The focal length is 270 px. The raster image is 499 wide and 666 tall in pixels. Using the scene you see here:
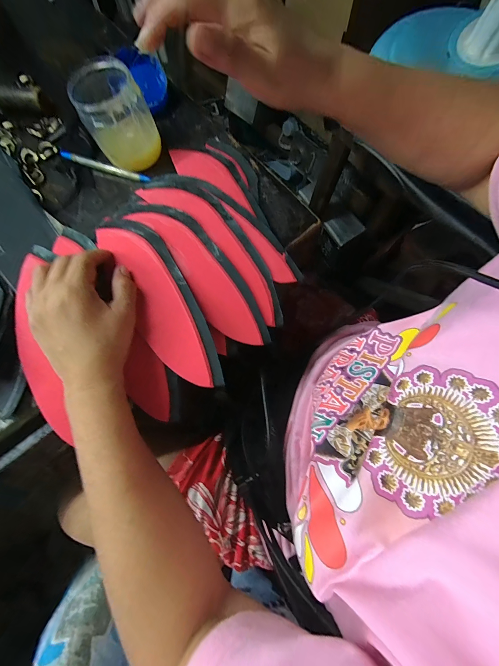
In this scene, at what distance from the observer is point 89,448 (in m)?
0.213

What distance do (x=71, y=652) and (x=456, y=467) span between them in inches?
16.23

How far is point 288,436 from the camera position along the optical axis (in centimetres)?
32.9

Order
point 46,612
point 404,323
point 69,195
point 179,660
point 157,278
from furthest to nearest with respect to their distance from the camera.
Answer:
point 46,612
point 69,195
point 404,323
point 157,278
point 179,660

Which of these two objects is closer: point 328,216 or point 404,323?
point 404,323

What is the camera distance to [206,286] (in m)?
0.286

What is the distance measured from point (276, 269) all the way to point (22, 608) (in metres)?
1.344

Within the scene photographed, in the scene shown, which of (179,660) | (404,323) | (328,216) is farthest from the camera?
(328,216)

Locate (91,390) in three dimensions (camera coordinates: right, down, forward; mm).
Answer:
(-129, 47, 221)

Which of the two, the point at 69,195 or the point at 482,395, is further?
the point at 69,195

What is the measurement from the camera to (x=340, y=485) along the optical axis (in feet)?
0.756

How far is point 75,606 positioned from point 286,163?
125.4 centimetres

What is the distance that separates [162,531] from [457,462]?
0.217 metres

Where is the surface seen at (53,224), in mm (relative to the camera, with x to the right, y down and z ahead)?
(-233, -129, 323)

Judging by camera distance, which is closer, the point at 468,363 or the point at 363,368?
the point at 468,363

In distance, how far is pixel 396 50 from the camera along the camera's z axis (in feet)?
1.652

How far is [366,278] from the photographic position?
100.7 centimetres

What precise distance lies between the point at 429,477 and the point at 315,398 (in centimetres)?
13.3

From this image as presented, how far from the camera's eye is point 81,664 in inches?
10.90

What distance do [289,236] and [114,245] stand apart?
0.195 metres

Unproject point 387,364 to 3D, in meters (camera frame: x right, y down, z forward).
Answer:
(0.149, 0.034, 0.294)

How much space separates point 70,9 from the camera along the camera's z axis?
1.480ft

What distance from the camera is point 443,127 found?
24.2 cm
